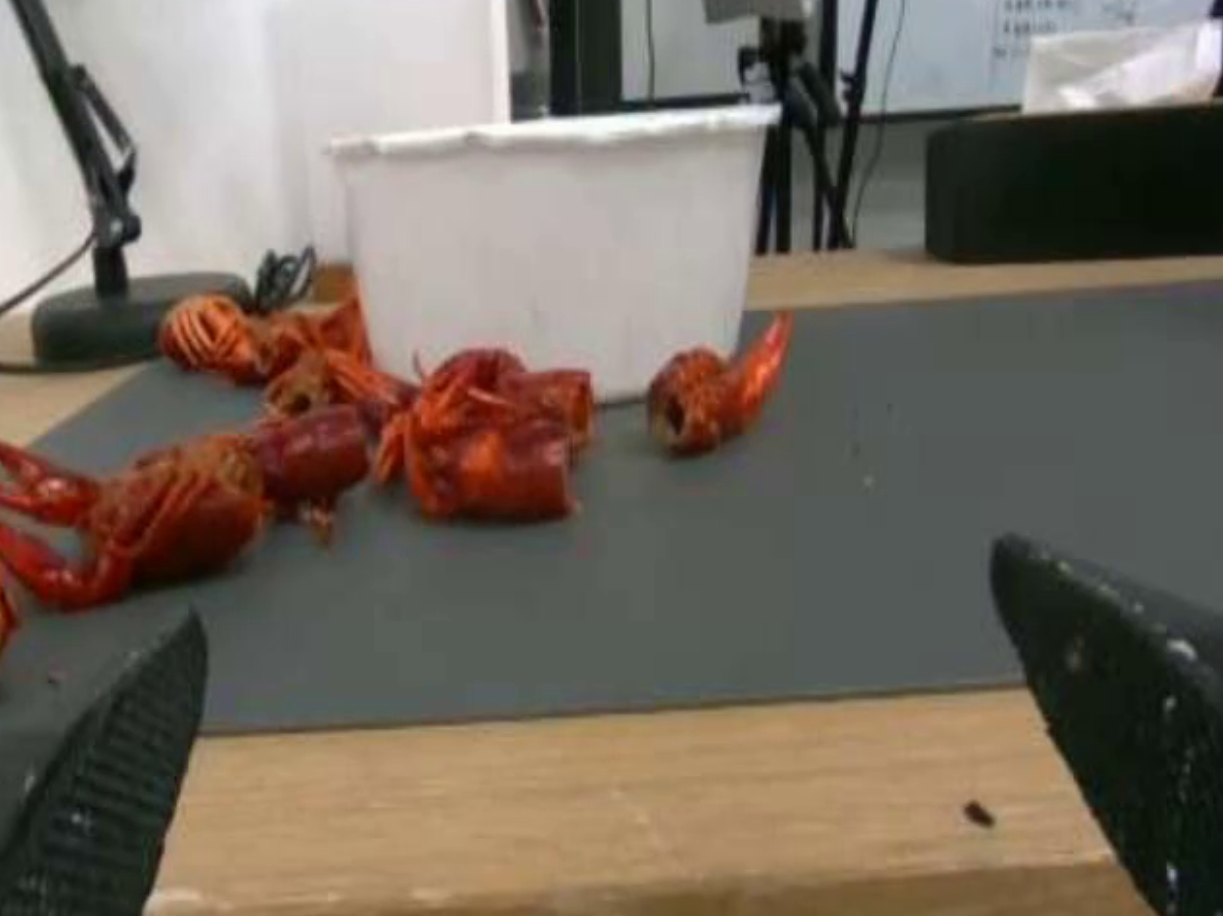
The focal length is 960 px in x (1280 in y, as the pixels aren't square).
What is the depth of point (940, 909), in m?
0.164
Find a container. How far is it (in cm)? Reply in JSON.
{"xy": [569, 243], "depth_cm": 38.4}
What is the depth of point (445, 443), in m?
0.311
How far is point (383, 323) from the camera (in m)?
0.437
